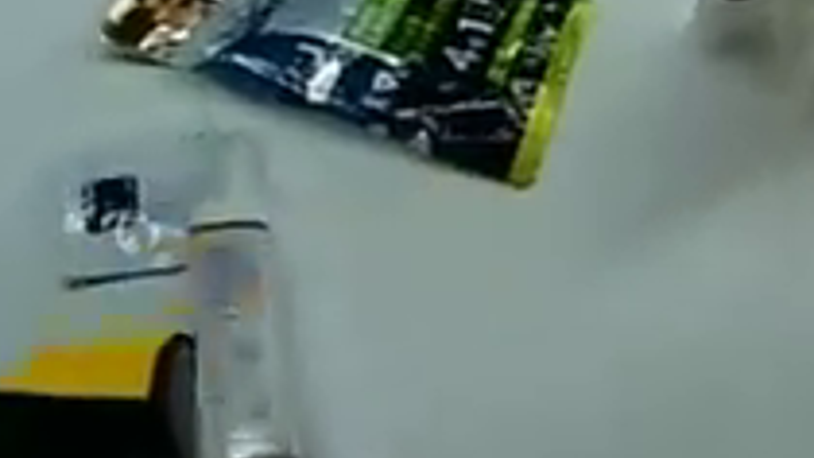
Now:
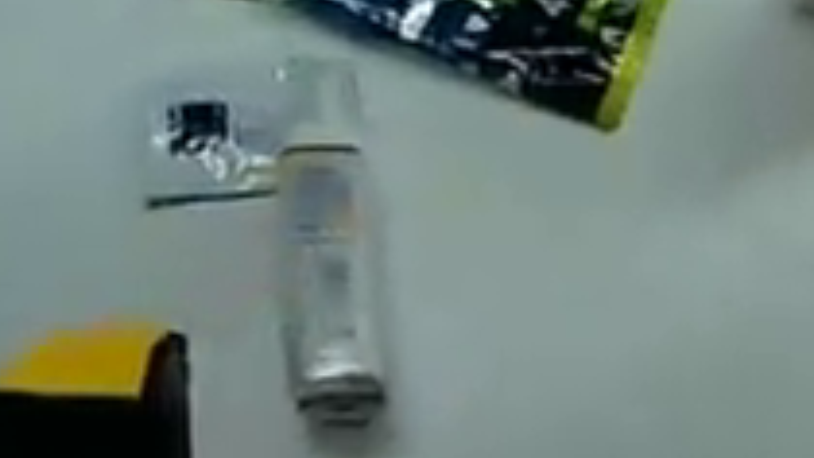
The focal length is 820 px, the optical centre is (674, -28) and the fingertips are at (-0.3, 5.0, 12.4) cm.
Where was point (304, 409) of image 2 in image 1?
out of view
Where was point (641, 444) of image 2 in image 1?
out of view
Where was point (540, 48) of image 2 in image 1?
[450, 104]
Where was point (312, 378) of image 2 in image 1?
out of view
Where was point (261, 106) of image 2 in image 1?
[172, 179]
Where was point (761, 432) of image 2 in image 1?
out of view
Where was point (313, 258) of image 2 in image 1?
[226, 335]
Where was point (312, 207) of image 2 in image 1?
[220, 286]
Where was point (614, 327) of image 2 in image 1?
[537, 389]
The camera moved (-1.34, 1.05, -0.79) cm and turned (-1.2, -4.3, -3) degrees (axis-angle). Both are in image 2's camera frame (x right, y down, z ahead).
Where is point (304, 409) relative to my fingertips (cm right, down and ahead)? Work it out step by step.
In image 1: out of view, so can't triangulate
Depth by eye ~ 18.6 cm
Right of the camera ~ -10.2 cm
Down from the camera ~ 12.1 cm
Offset = (right, down, depth) - fingertips = (-10.2, 12.1, 18.6) - (-0.3, 5.0, 12.4) = (-9.9, 7.1, 6.2) cm
Between the fingers? no
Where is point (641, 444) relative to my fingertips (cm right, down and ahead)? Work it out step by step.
In image 1: out of view, so can't triangulate
Depth by eye ~ 21.2 cm
Right of the camera ~ -1.0 cm
Down from the camera ~ 13.8 cm
Offset = (right, down, depth) - fingertips = (-1.0, 13.8, 21.2) - (-0.3, 5.0, 12.4) = (-0.7, 8.8, 8.8) cm
Between the fingers? no
